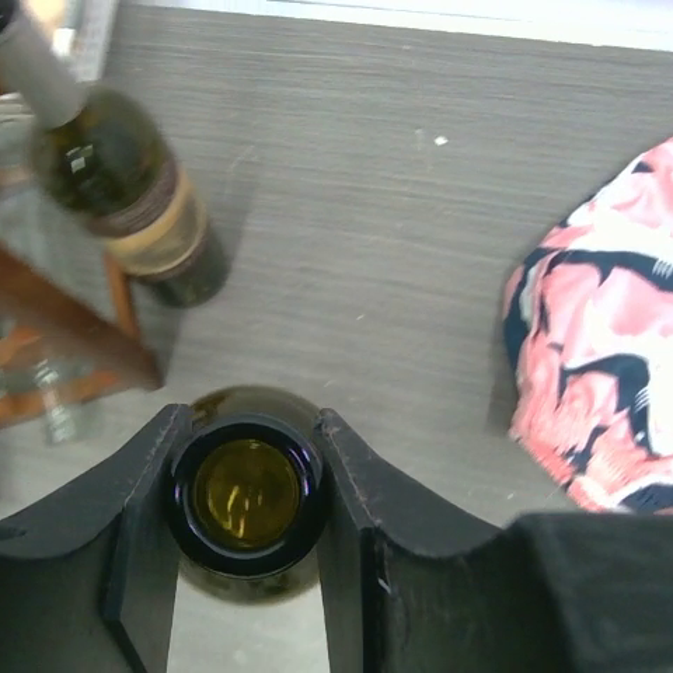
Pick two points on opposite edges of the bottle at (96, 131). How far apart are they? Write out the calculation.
Physical size ≈ 6.3 cm
Edge pixels: (42, 186), (129, 98)
Apparent size = √((129 − 42)² + (186 − 98)²) = 124 px
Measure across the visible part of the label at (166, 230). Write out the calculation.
Physical size ≈ 6.5 cm
Edge pixels: (125, 270), (199, 200)
Apparent size = √((199 − 125)² + (270 − 200)²) = 102 px
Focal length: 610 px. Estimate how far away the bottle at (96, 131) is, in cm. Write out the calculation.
Depth = focal length × physical size ÷ apparent size = 610 × 6.3 ÷ 124 = 31.0 cm
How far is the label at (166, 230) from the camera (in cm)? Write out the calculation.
Depth = focal length × physical size ÷ apparent size = 610 × 6.5 ÷ 102 = 38.9 cm
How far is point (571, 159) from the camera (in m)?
0.470
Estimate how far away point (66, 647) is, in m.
0.060
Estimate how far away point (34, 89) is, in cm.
26.3
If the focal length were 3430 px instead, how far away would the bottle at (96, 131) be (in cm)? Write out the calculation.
Depth = focal length × physical size ÷ apparent size = 3430 × 6.3 ÷ 124 = 174.3 cm
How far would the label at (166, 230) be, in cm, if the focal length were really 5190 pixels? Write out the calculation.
Depth = focal length × physical size ÷ apparent size = 5190 × 6.5 ÷ 102 = 330.7 cm
